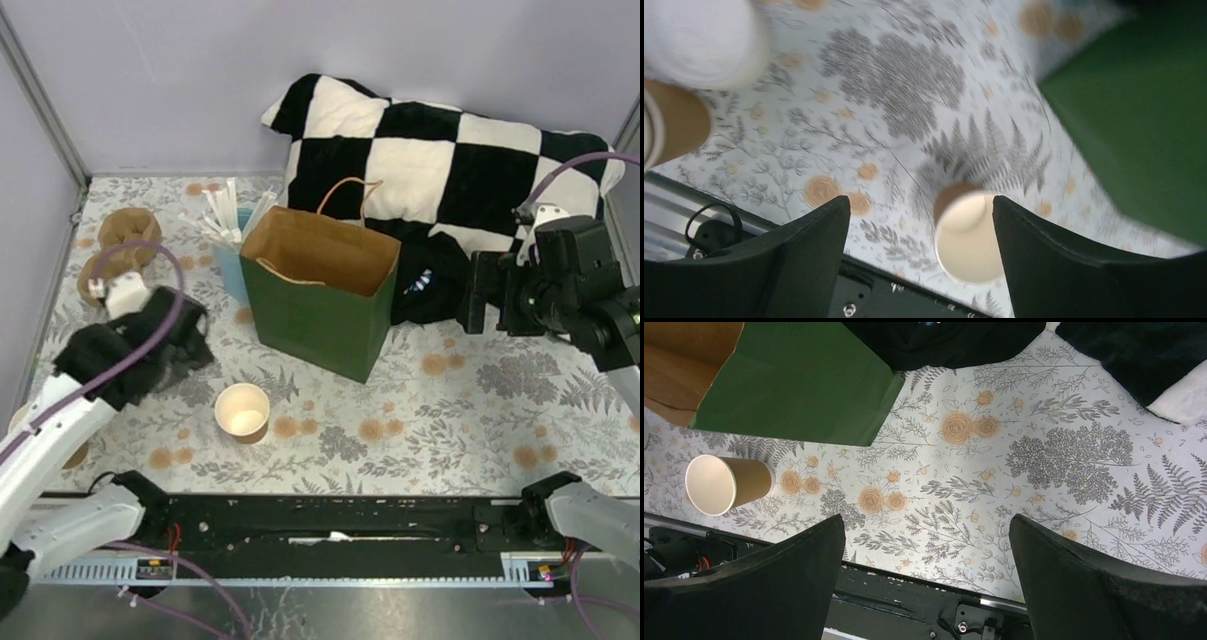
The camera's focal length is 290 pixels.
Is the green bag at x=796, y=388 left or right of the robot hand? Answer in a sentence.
Horizontally, the green bag at x=796, y=388 is offset from the gripper to the left.
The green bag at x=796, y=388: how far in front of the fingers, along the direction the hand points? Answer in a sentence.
Only counting the approach direction, the green bag at x=796, y=388 is forward of the fingertip plane by 12.3 cm.
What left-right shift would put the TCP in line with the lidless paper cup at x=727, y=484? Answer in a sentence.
The left/right gap between the gripper fingers and the lidless paper cup at x=727, y=484 measures 28.4 cm left.
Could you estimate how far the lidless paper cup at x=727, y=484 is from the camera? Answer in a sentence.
From where the picture was taken, the lidless paper cup at x=727, y=484 is about 40.3 cm away.
